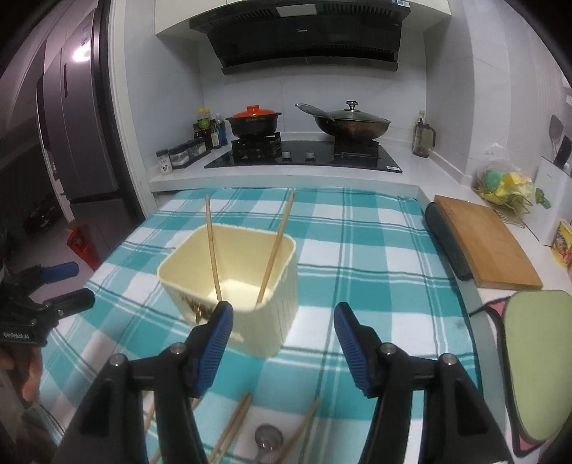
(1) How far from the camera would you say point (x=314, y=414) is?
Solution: 205 millimeters
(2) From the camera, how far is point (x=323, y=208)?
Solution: 573 millimeters
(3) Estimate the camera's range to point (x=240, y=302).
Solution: 352 millimeters
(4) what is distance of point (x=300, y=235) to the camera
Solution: 486 millimeters
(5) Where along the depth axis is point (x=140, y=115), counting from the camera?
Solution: 633 millimeters
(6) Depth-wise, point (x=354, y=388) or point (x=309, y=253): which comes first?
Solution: point (x=354, y=388)
